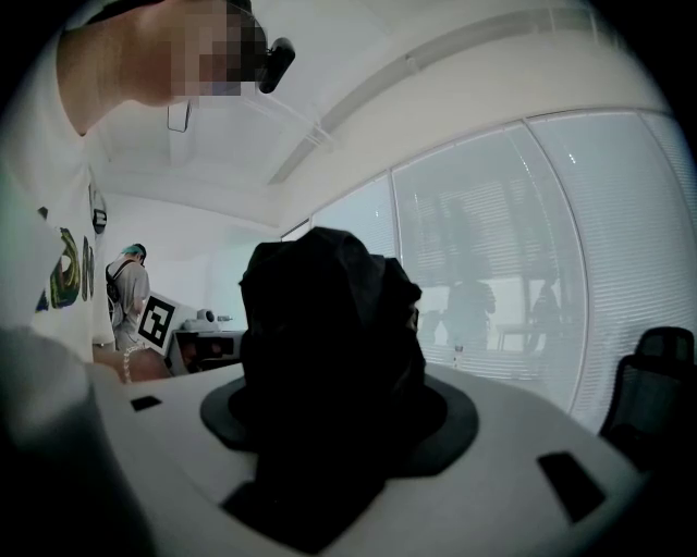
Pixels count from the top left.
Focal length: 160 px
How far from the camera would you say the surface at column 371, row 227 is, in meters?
1.380

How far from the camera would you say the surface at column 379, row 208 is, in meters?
1.342

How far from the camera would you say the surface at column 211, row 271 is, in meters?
1.970

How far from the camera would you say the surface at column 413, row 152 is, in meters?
1.119

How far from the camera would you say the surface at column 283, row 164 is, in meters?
2.450

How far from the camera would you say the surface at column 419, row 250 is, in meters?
1.074

